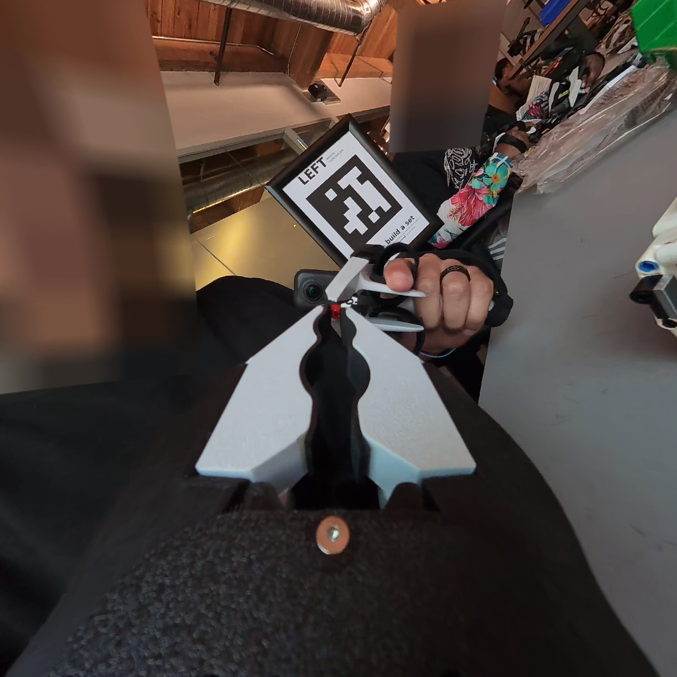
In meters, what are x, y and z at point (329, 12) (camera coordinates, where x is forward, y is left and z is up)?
(2.585, 0.083, 2.957)

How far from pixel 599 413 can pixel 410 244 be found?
0.537m

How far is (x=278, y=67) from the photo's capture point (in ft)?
11.091

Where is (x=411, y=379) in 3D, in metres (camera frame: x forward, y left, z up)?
(0.089, -0.023, -0.013)

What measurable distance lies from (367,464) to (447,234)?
0.953 m

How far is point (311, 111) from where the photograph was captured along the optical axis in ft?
11.234

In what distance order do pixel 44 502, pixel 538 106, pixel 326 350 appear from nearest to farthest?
1. pixel 44 502
2. pixel 326 350
3. pixel 538 106

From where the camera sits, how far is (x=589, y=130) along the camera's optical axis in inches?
14.28

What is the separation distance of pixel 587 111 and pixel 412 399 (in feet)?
1.847

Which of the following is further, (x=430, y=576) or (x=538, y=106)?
(x=538, y=106)

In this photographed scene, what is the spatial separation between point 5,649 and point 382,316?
0.340 meters

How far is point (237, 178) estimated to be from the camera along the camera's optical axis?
337.8 centimetres

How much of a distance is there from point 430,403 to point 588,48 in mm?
2963

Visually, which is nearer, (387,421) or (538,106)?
(387,421)

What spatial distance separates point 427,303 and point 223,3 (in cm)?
277.3

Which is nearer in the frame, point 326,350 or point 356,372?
point 356,372

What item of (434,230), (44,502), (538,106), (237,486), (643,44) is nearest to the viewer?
(237,486)

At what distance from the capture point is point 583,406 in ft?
0.503

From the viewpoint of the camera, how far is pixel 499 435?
0.235 feet

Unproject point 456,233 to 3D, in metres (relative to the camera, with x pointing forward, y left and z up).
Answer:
(0.879, -0.363, 0.324)

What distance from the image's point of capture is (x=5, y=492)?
0.702 feet

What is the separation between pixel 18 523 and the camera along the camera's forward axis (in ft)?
0.681

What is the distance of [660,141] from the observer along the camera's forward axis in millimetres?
287
